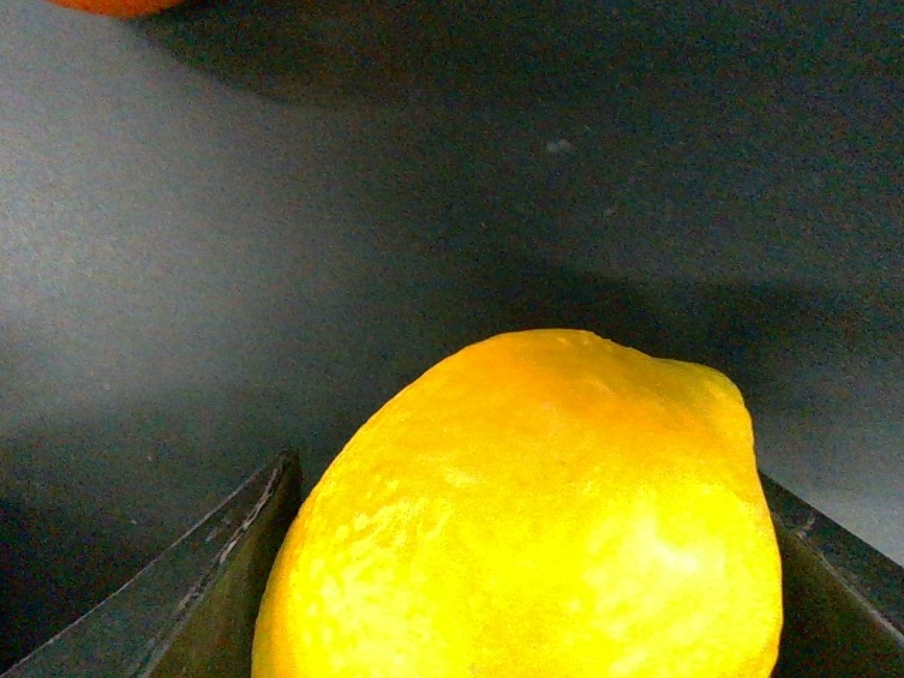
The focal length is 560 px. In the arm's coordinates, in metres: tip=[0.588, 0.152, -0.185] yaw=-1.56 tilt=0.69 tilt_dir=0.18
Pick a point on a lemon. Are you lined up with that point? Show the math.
Lemon: pixel (523, 524)
Where the gripper would land if lowered vertically: (496, 472)
Offset right in the image ≈ 0.005 m
Offset up in the image ≈ -0.003 m
Image right, in the arm's axes = (cos(yaw), sin(yaw)) = (cos(-1.56), sin(-1.56)) = (0.011, -1.000)
Image up, in the arm's axes = (-sin(yaw), cos(yaw)) = (1.000, 0.011)
Move = offset right × image right + offset up × image up = 0.005 × (0.011, -1.000) + (-0.003) × (1.000, 0.011) = (-0.003, -0.005) m
New position = tip + move = (0.588, 0.152) + (-0.003, -0.005) = (0.585, 0.147) m
Length of the move = √((-0.003)² + (-0.005)²) = 0.006 m
Lined up (within 0.02 m)? 0.006 < 0.02, so yes
